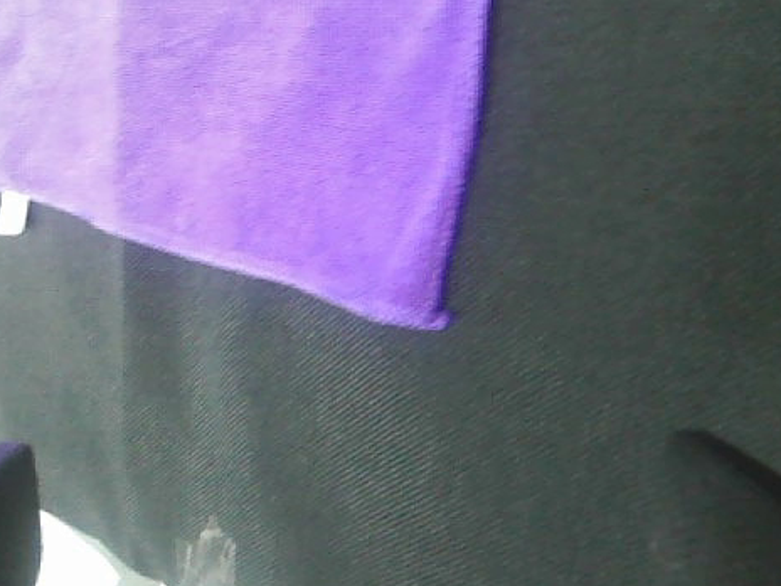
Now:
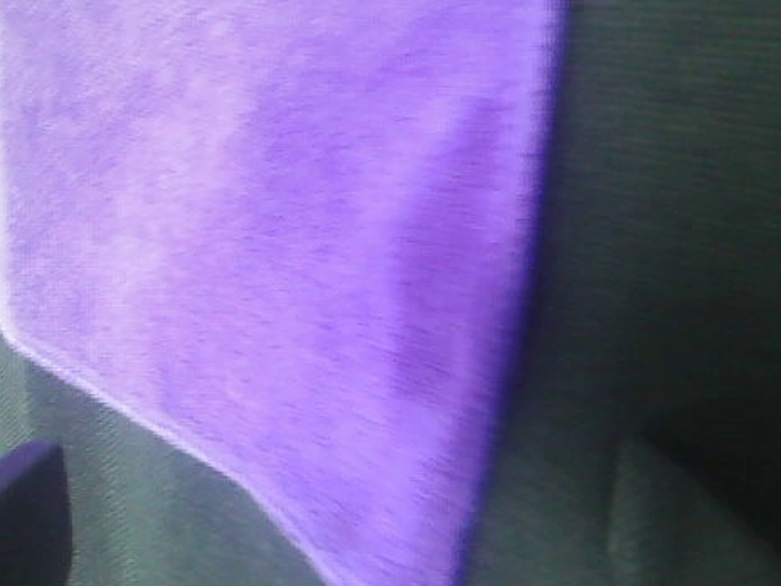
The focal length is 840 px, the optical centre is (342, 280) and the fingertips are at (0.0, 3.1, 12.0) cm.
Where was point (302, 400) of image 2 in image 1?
[340, 213]
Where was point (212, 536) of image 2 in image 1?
[270, 340]
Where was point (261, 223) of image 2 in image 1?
[314, 99]
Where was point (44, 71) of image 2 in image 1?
[152, 26]
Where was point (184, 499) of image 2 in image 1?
[248, 318]
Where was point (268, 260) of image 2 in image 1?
[317, 123]
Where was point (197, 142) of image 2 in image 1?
[270, 54]
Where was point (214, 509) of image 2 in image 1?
[271, 320]
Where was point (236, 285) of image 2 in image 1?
[294, 146]
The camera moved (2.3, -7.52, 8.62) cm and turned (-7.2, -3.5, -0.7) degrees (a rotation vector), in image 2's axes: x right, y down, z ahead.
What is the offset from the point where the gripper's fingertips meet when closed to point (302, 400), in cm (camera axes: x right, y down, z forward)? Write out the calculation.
Match in image 1: (340, 213)
Lens distortion: small
Corrected for the turn = (340, 213) rotated by (7.2, 3.5, 0.7) degrees = (393, 105)
Disparity in y = 105 - 400 = -295 px
Pixels from centre = 105 - 280 = -175 px
Depth = (focal length * move down - pixels from centre * move ahead) / disparity = (840 * (-7.52) - (-175) * 8.62) / (-295) = (-6316.8 - (-1508.5)) / (-295) = -4808.3 / (-295) = 16.3 cm
Right of the camera = (x - centre x) * depth / focal length = (302 - 342) * 16.3 / 840 = -0.8 cm
Down from the camera = (y - centre y) * depth / focal length = (400 - 280) * 16.3 / 840 = 2.3 cm
Offset = (right, down, depth) - fingertips = (-0.8, 2.3, 16.3) - (0.0, 3.1, 12.0) = (-0.8, -0.8, 4.3) cm
Is that point where the fingertips would close? no
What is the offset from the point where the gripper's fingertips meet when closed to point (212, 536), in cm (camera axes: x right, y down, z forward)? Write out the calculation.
Match in image 1: (270, 340)
Lens distortion: small
Corrected for the turn = (270, 340) rotated by (7.2, 3.5, 0.7) degrees = (322, 234)
Disparity in y = 234 - 536 = -302 px
Pixels from centre = 234 - 280 = -46 px
Depth = (focal length * move down - pixels from centre * move ahead) / disparity = (840 * (-7.52) - (-46) * 8.62) / (-302) = (-6316.8 - (-396.52)) / (-302) = -5920.28 / (-302) = 19.6 cm
Right of the camera = (x - centre x) * depth / focal length = (212 - 342) * 19.6 / 840 = -3.0 cm
Down from the camera = (y - centre y) * depth / focal length = (536 - 280) * 19.6 / 840 = 6.0 cm
Offset = (right, down, depth) - fingertips = (-3.0, 6.0, 19.6) - (0.0, 3.1, 12.0) = (-3.0, 2.9, 7.6) cm
Is that point where the fingertips would close? no
